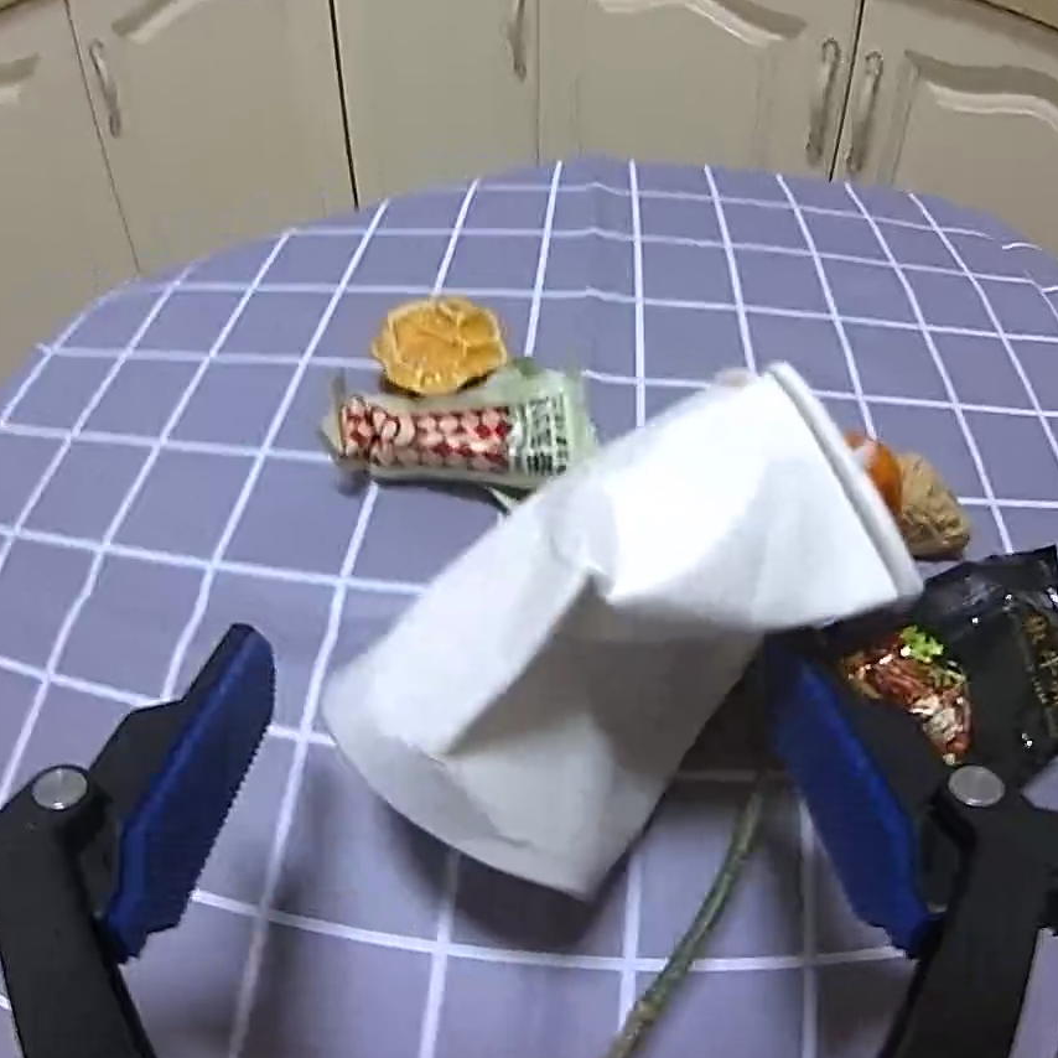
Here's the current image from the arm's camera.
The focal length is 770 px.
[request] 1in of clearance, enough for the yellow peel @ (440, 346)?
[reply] No
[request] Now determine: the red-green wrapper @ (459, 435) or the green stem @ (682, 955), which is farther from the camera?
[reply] The farther one is the red-green wrapper.
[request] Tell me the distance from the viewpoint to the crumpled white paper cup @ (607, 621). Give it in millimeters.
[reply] 94mm from the camera.
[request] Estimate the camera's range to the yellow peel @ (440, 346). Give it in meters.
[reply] The camera is 0.214m from the yellow peel @ (440, 346).
